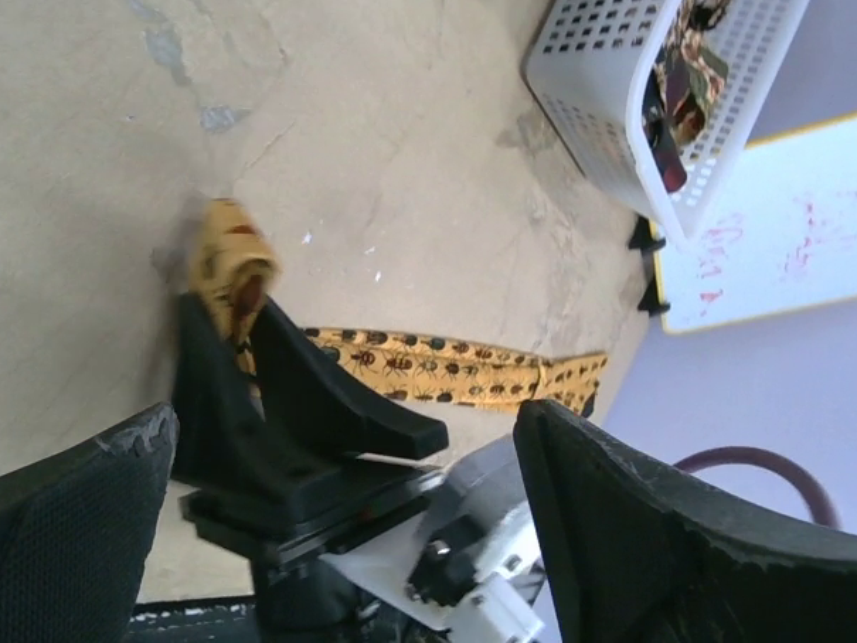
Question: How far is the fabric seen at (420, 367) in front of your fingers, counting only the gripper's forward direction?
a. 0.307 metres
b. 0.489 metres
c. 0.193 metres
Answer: c

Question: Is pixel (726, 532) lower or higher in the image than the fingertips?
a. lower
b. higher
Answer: a

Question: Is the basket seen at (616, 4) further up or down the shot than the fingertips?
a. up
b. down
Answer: a

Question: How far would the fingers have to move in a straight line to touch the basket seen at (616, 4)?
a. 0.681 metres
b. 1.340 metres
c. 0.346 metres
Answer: c

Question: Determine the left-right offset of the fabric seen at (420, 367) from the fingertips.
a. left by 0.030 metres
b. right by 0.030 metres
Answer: b

